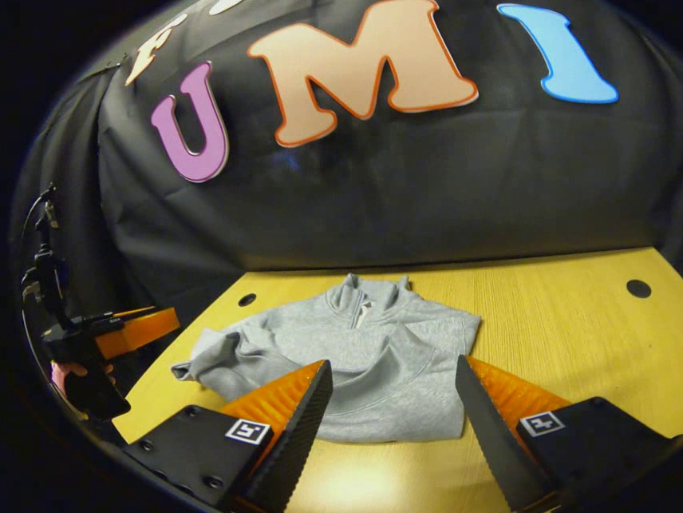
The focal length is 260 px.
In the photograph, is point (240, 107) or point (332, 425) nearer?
point (332, 425)

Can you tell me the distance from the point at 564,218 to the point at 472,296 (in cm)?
23.6

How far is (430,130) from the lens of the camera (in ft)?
1.151

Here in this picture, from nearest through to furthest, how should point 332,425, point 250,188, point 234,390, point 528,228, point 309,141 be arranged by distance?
point 332,425
point 234,390
point 528,228
point 309,141
point 250,188

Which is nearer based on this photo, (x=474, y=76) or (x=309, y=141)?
(x=474, y=76)

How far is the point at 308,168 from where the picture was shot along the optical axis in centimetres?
46.2

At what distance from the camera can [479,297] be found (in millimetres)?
353

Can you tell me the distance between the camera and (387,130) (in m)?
0.374

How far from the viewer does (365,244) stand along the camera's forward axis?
0.518 meters

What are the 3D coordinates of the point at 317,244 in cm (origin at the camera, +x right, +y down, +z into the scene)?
(-5.4, -3.1, 56.3)

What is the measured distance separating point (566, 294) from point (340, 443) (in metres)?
0.394

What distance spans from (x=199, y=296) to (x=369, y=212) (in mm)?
670

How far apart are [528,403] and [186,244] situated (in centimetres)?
87.0

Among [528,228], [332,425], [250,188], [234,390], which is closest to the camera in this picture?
[332,425]

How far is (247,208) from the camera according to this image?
1.887 ft

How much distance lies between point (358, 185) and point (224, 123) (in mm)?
352

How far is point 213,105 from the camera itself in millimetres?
403

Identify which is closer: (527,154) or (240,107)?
(527,154)

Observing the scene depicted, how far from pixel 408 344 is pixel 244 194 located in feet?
1.622

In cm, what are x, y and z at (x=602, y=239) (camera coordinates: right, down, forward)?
(48.1, -3.9, 28.9)

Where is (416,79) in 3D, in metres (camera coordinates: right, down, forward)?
(0.102, -0.325, 0.305)

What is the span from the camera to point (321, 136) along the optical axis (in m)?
0.416

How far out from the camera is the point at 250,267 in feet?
2.323
